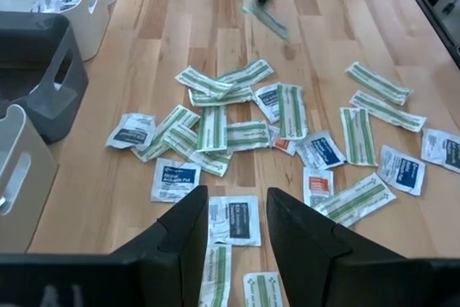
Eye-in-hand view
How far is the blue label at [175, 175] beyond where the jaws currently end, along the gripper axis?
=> about 0.184 meters
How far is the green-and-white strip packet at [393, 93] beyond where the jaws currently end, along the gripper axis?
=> about 0.287 meters
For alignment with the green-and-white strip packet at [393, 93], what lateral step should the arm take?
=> 0.233 meters right
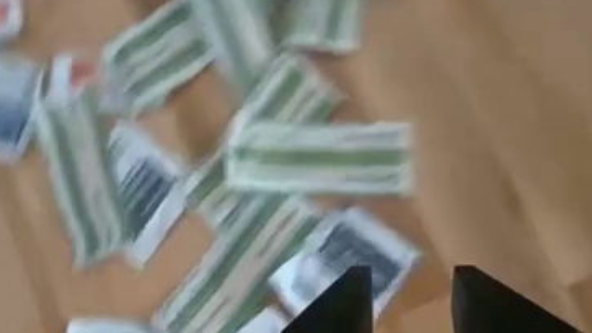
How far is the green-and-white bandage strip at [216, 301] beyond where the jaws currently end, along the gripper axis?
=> about 0.115 meters
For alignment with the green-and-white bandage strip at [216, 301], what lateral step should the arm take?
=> 0.081 meters left
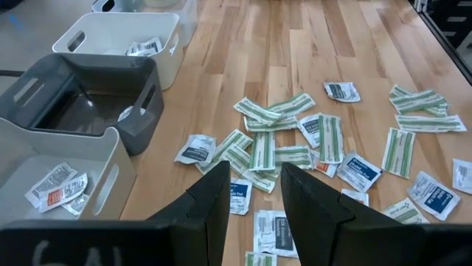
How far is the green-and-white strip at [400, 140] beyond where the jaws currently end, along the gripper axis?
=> about 0.234 meters
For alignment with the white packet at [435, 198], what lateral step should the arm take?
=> 0.238 meters right
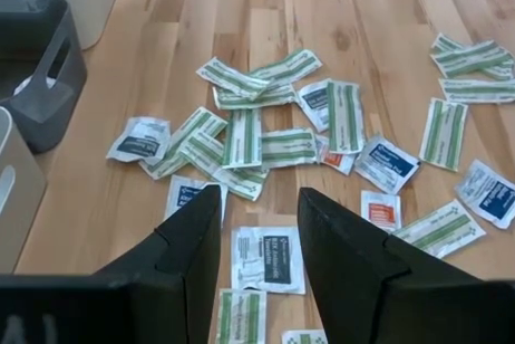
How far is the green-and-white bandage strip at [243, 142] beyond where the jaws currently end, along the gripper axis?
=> about 0.220 meters
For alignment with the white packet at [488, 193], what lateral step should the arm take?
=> 0.212 meters right
